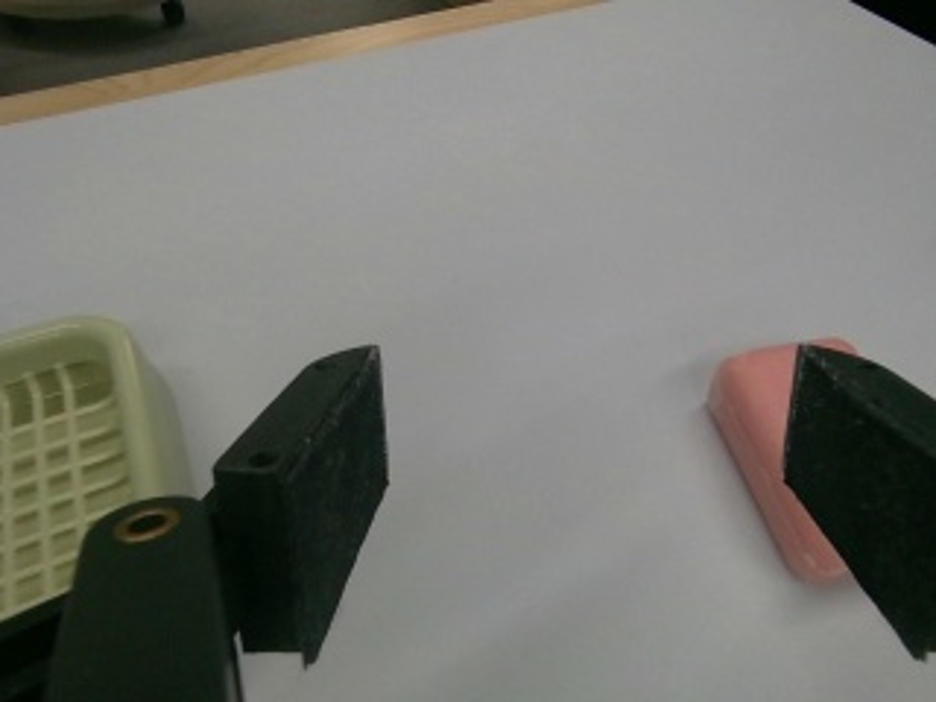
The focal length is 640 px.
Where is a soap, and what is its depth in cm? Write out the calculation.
Location: (761, 440)
Edge pixels: (747, 351), (796, 571)
Size in the image = √((796 − 747)² + (571 − 351)²) = 225 px
Actual size ≈ 7.3 cm
Distance from the camera = focal length × actual size / size in the image = 640 × 7.3 / 225 = 20.8 cm
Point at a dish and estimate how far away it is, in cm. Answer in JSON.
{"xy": [4, 472], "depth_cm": 18.7}
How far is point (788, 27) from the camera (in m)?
0.451
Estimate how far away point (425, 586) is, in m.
0.191
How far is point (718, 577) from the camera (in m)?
0.198
